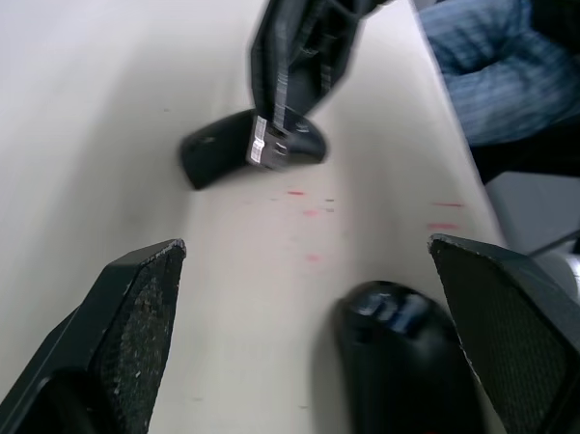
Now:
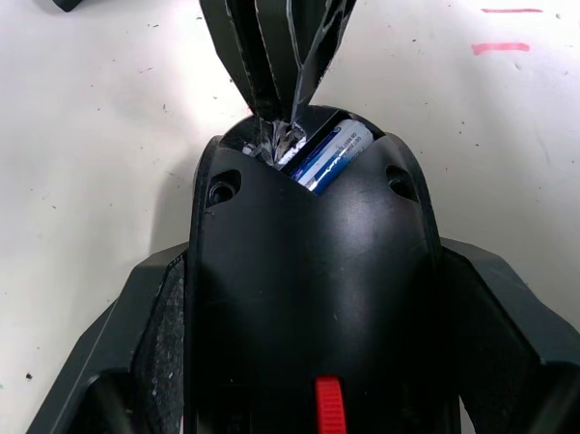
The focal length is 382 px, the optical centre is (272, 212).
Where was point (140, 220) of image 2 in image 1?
[260, 324]
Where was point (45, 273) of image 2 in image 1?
[211, 350]
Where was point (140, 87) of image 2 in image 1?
[253, 246]
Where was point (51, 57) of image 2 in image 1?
[201, 223]
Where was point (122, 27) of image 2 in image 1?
[240, 207]
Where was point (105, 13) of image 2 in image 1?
[229, 197]
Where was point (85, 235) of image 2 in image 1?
[231, 331]
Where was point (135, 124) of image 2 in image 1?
[252, 268]
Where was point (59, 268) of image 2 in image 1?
[218, 348]
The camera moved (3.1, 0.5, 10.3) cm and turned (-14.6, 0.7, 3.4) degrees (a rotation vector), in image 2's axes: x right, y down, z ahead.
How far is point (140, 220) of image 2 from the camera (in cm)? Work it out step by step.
In image 1: (260, 324)
Lens distortion: small
Without the rotation = (260, 324) rotated by (14.6, -0.7, -3.4) degrees = (259, 224)
Parallax in x = 259 - 140 = 119 px
Pixels from centre = 259 - 272 = -13 px
Depth = (focal length · move right - pixels from centre · move ahead) / parallax = (382 · 3.1 - (-13) · 10.3) / 119 = (1184.2 - (-133.9)) / 119 = 1318.1 / 119 = 11.1 cm
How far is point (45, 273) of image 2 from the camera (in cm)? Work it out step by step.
In image 1: (211, 350)
Lens distortion: small
Without the rotation = (211, 350) rotated by (14.6, -0.7, -3.4) degrees = (215, 251)
Parallax in x = 215 - 45 = 170 px
Pixels from centre = 215 - 272 = -57 px
Depth = (focal length · move right - pixels from centre · move ahead) / parallax = (382 · 3.1 - (-57) · 10.3) / 170 = (1184.2 - (-587.1)) / 170 = 1771.3 / 170 = 10.4 cm
